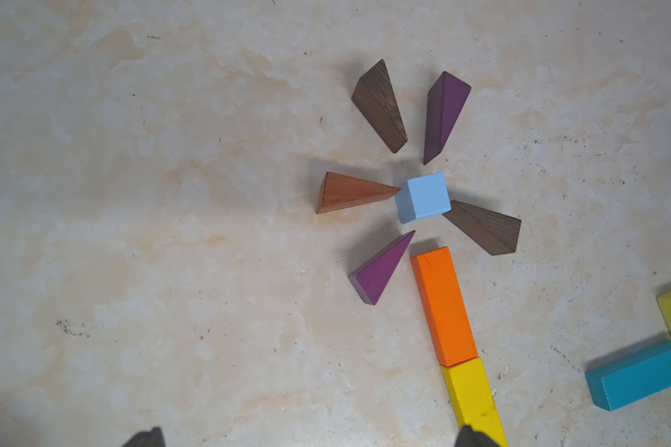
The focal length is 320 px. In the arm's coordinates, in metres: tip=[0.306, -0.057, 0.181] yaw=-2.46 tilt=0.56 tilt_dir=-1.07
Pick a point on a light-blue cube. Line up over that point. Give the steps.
Light-blue cube: pixel (425, 196)
Where the gripper would land: (277, 343)
Offset right in the image ≈ 0.113 m
Offset up in the image ≈ 0.107 m
Image right, in the arm's axes = (cos(yaw), sin(yaw)) = (cos(-2.46), sin(-2.46)) = (-0.777, -0.630)
Image up, in the arm's axes = (-sin(yaw), cos(yaw)) = (0.630, -0.777)
Move = offset right × image right + offset up × image up = 0.113 × (-0.777, -0.630) + 0.107 × (0.630, -0.777) = (-0.020, -0.154) m
Goal = tip + move = (0.306, -0.057) + (-0.020, -0.154) = (0.286, -0.211) m
Distance to move = √((-0.020)² + (-0.154)²) = 0.155 m
Already lined up (within 0.02 m)? 0.155 ≥ 0.02, so no
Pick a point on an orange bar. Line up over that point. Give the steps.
Orange bar: pixel (444, 303)
Where the gripper would land: (277, 343)
Offset right in the image ≈ 0.134 m
Offset up in the image ≈ 0.030 m
Image right, in the arm's axes = (cos(yaw), sin(yaw)) = (cos(-2.46), sin(-2.46)) = (-0.777, -0.630)
Image up, in the arm's axes = (-sin(yaw), cos(yaw)) = (0.630, -0.777)
Move = offset right × image right + offset up × image up = 0.134 × (-0.777, -0.630) + 0.030 × (0.630, -0.777) = (-0.085, -0.108) m
Goal = tip + move = (0.306, -0.057) + (-0.085, -0.108) = (0.221, -0.165) m
Distance to move = √((-0.085)² + (-0.108)²) = 0.137 m
Already lined up (within 0.02 m)? 0.137 ≥ 0.02, so no
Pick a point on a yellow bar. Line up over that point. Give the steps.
Yellow bar: pixel (469, 392)
Where the gripper would land: (277, 343)
Offset right in the image ≈ 0.154 m
Offset up in the image ≈ -0.037 m
Image right, in the arm's axes = (cos(yaw), sin(yaw)) = (cos(-2.46), sin(-2.46)) = (-0.777, -0.630)
Image up, in the arm's axes = (-sin(yaw), cos(yaw)) = (0.630, -0.777)
Move = offset right × image right + offset up × image up = 0.154 × (-0.777, -0.630) + (-0.037) × (0.630, -0.777) = (-0.143, -0.068) m
Goal = tip + move = (0.306, -0.057) + (-0.143, -0.068) = (0.163, -0.125) m
Distance to move = √((-0.143)² + (-0.068)²) = 0.158 m
Already lined up (within 0.02 m)? 0.158 ≥ 0.02, so no
